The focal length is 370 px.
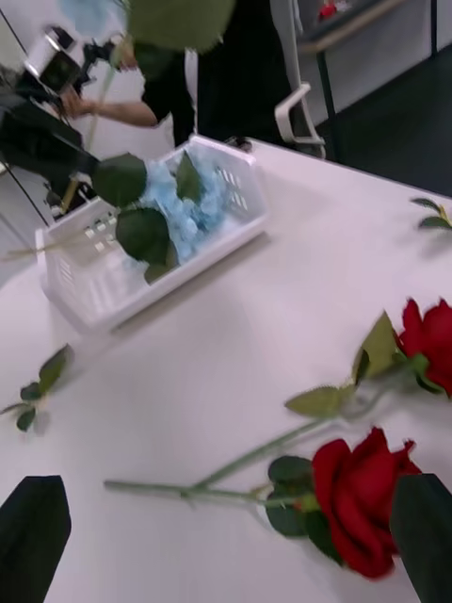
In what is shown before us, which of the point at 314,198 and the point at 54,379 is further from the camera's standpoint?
the point at 314,198

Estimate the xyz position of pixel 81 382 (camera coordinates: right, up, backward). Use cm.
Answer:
(-20.0, -11.5, -52.9)

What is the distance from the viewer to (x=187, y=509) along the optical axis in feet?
1.131

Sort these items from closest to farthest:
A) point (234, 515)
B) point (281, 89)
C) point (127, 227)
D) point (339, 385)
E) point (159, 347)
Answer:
point (234, 515) → point (339, 385) → point (159, 347) → point (127, 227) → point (281, 89)

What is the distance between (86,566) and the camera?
344 mm

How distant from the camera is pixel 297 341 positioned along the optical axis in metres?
0.435

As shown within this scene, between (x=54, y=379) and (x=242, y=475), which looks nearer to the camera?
(x=242, y=475)

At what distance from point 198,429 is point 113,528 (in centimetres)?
12.4

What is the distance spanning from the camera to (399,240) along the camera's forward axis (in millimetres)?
487

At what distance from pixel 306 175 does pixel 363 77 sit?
2.502 metres

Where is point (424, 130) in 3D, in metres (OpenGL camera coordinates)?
(1.183, 1.005, -2.135)

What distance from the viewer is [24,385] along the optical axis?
57.6 cm

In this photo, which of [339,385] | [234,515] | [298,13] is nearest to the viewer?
[234,515]

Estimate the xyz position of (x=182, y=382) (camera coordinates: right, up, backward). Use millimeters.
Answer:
(-48, -99, -457)

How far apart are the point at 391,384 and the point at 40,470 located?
41.3 cm

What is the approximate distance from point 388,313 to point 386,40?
2.972 metres

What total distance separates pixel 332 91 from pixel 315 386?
278.5cm

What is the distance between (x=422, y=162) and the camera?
193.0cm

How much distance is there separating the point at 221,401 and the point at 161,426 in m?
0.075

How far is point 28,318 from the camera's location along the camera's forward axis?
72.4cm

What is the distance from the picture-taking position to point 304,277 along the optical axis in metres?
0.507

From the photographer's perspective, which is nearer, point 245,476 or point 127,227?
point 245,476

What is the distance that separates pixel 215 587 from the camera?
293 mm
